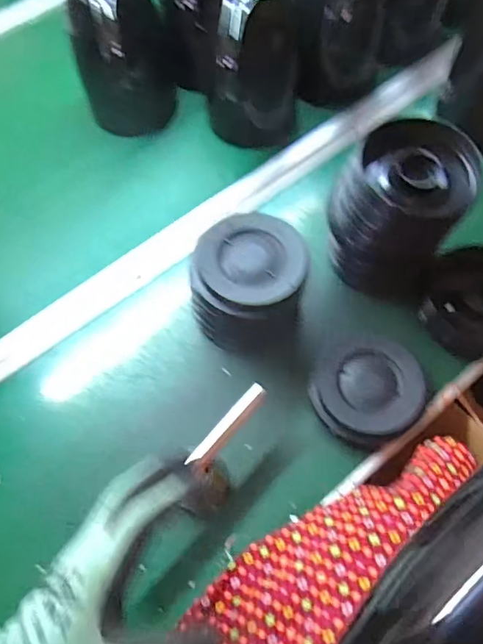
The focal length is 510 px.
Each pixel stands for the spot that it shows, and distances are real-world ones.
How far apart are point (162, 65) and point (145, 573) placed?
2.086 ft

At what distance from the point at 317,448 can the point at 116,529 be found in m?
0.261

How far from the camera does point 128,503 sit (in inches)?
12.98

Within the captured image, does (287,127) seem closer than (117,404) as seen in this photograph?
No

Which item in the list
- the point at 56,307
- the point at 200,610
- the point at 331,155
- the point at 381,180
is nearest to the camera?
the point at 200,610

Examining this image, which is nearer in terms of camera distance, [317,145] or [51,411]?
[51,411]

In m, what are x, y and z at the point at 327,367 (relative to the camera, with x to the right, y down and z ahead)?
(0.092, 0.049, 0.543)

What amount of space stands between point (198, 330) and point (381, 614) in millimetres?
383

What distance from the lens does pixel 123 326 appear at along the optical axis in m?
0.602

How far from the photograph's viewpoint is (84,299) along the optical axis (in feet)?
2.006

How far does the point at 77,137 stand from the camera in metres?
0.744

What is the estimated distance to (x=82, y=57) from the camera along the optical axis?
0.663 m

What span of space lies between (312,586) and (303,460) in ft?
0.507

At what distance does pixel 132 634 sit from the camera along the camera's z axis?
0.462 metres

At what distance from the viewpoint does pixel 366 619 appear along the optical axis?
261 mm

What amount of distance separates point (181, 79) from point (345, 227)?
36.4 cm

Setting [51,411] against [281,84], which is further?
[281,84]

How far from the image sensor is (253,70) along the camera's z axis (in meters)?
0.640

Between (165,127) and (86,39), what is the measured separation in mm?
159

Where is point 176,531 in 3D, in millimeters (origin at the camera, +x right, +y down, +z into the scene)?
(-65, 207, 503)

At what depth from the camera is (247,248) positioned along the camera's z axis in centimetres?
52.1

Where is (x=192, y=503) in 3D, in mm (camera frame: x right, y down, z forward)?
(-49, 185, 517)

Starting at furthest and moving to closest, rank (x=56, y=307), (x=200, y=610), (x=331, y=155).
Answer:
(x=331, y=155) > (x=56, y=307) > (x=200, y=610)
